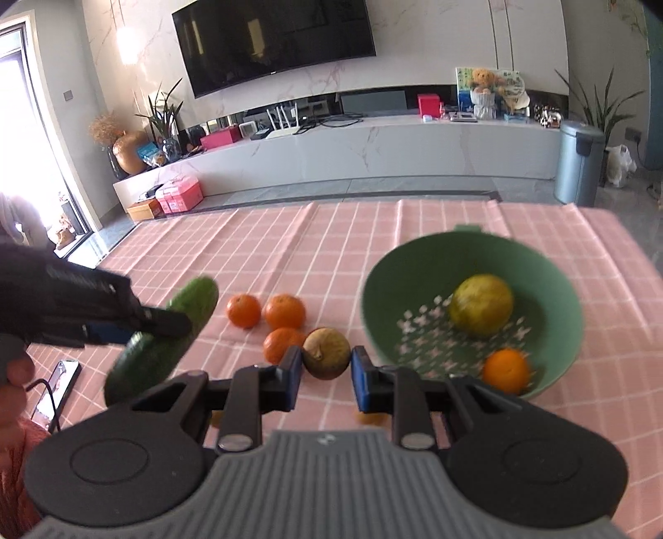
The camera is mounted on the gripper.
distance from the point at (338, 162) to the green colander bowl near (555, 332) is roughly 159.3 cm
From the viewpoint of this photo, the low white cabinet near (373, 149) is 155.0 cm away.
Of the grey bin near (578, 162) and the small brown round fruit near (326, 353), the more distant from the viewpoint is the grey bin.
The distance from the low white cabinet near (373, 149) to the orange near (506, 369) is 154.3 cm.
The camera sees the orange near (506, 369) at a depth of 21.6 cm.
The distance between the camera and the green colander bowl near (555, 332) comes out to 21.9 cm.
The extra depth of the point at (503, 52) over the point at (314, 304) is 79.0 cm.
